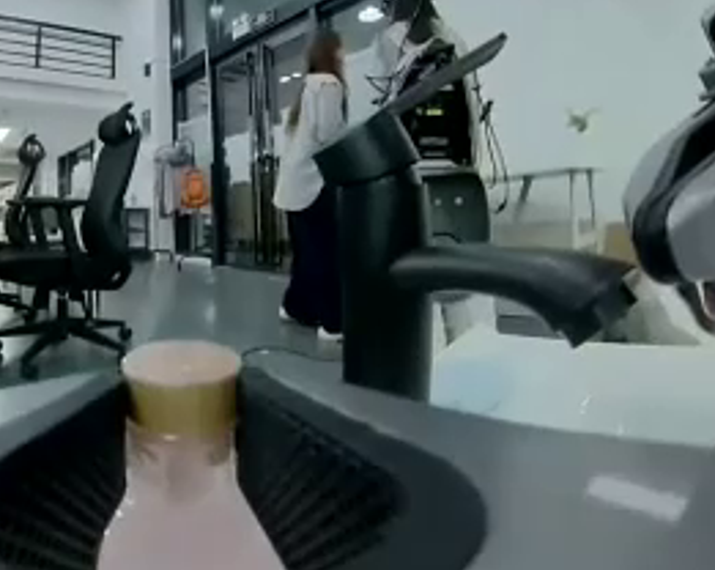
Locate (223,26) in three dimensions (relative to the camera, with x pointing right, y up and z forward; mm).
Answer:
(-1443, 3131, 4209)

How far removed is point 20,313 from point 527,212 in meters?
2.950

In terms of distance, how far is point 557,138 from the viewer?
2.363 metres

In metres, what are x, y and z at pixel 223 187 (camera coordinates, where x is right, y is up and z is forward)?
(-1.489, 1.091, 4.497)

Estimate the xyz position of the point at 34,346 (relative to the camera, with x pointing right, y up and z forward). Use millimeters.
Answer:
(-1162, -304, 1264)

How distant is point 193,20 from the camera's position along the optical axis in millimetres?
4438

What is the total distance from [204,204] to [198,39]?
2258 mm

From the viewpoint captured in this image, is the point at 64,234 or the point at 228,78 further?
the point at 228,78

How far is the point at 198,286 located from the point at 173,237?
6.152 feet

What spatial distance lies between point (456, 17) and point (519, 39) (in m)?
0.445

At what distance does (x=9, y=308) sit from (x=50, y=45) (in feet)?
14.721

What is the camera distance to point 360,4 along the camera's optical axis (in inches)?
129.75

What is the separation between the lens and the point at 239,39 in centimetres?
389.9

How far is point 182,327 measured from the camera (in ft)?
7.194

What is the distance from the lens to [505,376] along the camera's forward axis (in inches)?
14.58

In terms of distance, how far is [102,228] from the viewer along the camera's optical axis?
1476 millimetres

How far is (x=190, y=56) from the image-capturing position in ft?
14.966

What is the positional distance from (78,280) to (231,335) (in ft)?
2.906

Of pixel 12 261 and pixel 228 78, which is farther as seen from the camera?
pixel 228 78

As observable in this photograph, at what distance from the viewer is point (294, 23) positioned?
3608 millimetres
